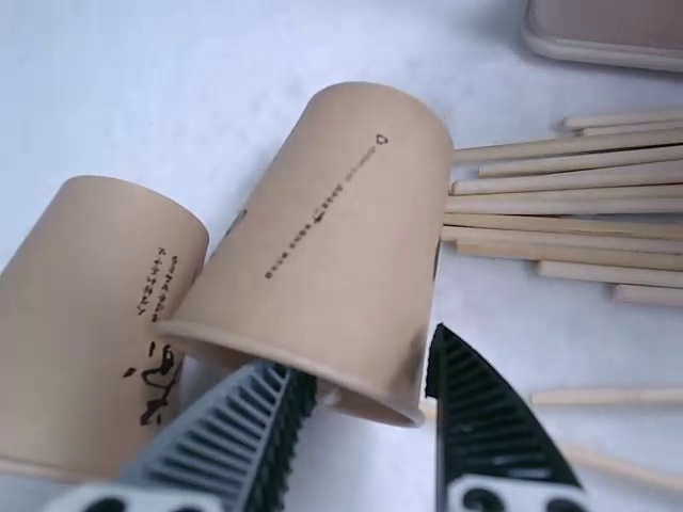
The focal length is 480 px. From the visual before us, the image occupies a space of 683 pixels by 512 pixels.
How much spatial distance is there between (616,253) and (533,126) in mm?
51

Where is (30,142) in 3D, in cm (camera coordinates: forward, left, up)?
(20.3, 12.5, 4.5)

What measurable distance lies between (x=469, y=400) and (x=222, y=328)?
4.9 centimetres

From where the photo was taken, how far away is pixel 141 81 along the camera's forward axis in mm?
202

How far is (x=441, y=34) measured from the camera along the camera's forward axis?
0.185 meters

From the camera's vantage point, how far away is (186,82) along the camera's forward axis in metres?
0.198

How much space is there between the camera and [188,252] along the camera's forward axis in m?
0.142

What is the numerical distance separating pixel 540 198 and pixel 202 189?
11.9 cm

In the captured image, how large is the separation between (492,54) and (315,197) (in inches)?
4.34

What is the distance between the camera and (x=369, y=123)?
0.384ft

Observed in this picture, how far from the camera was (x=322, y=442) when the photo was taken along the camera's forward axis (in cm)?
15.4

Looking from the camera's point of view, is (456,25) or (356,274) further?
(456,25)

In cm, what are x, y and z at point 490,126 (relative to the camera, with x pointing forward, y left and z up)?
(17.2, -5.7, 4.4)

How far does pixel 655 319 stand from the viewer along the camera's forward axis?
0.485 ft

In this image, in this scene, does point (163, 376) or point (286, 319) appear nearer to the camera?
point (286, 319)

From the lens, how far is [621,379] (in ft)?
0.477
